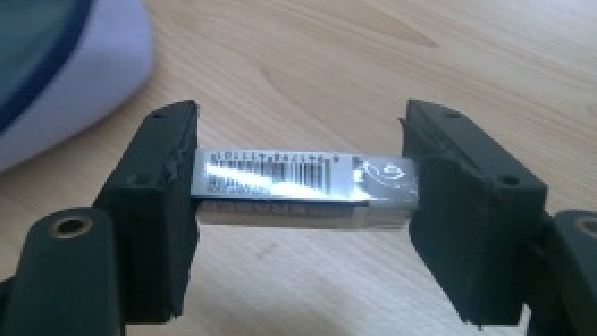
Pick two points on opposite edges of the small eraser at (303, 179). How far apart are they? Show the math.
Physical size ≈ 1.3 cm
Edges: (302, 228), (305, 153)
Apparent size = √((305 − 302)² + (228 − 153)²) = 75 px
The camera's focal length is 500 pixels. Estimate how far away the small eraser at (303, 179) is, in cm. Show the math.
Depth = focal length × physical size ÷ apparent size = 500 × 1.3 ÷ 75 = 8.7 cm
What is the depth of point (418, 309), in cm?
15.9
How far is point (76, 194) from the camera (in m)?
0.184
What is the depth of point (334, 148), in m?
0.189
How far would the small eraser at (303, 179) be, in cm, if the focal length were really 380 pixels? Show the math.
Depth = focal length × physical size ÷ apparent size = 380 × 1.3 ÷ 75 = 6.6 cm
